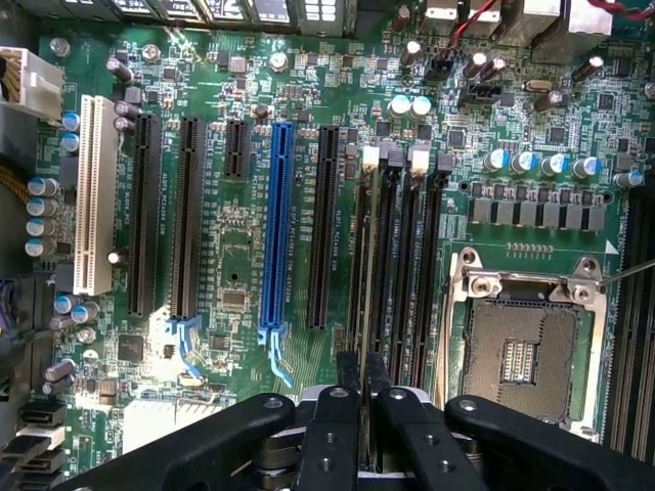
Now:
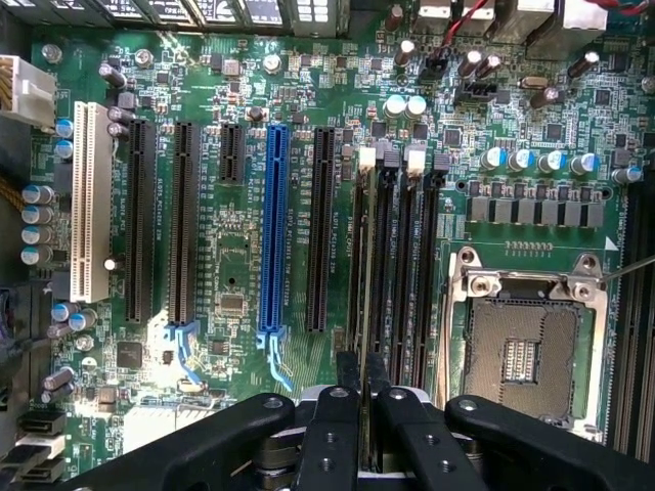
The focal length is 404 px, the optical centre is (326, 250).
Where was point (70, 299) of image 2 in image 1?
[73, 291]
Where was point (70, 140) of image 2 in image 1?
[76, 133]
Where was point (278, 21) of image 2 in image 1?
[286, 20]
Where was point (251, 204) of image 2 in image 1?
[255, 200]
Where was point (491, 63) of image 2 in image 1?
[496, 66]
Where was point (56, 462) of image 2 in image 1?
[56, 454]
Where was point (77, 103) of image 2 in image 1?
[84, 97]
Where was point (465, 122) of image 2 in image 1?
[469, 123]
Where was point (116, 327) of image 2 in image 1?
[118, 320]
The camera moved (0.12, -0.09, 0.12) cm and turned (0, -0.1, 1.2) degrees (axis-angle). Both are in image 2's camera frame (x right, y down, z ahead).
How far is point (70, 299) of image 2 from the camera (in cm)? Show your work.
In image 1: (73, 291)
Lens distortion: small
Corrected for the turn = (73, 291) rotated by (0, 0.1, -1.2) degrees = (75, 296)
Parallax in x = 75 - 70 = 5 px, too small to triangulate
Estimated depth ≈ 17.8 cm
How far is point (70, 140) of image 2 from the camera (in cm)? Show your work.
In image 1: (76, 133)
Lens distortion: small
Corrected for the turn = (76, 133) rotated by (0, 0.1, -1.2) degrees = (75, 138)
Parallax in x = 75 - 70 = 5 px, too small to triangulate
Estimated depth ≈ 17.7 cm
